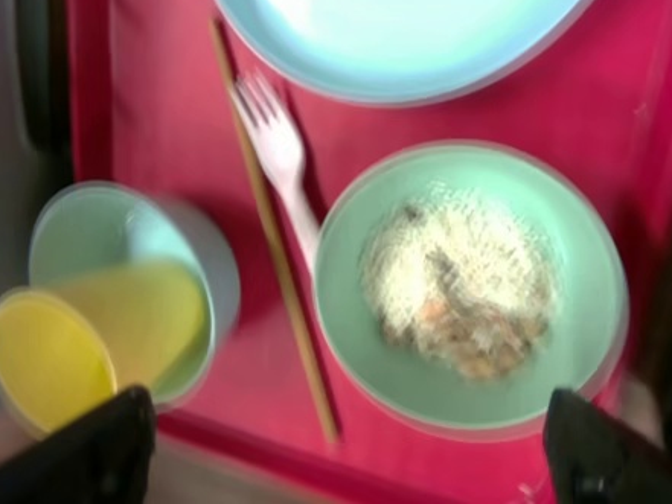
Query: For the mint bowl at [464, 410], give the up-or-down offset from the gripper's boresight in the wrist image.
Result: down: 9.3 cm
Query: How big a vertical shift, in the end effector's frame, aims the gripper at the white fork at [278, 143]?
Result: up: 0.7 cm
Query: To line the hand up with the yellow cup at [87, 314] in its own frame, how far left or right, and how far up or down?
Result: left: 11.5 cm, down: 5.3 cm
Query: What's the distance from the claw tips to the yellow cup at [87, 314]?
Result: about 16.6 cm
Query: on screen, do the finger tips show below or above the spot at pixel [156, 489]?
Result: above
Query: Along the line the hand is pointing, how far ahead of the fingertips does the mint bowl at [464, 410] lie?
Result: about 9.4 cm
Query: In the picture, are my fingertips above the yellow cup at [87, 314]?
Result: no
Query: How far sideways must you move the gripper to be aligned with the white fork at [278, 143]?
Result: left: 3.7 cm
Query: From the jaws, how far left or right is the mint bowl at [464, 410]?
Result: right: 5.1 cm
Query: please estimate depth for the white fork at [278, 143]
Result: about 24.9 cm
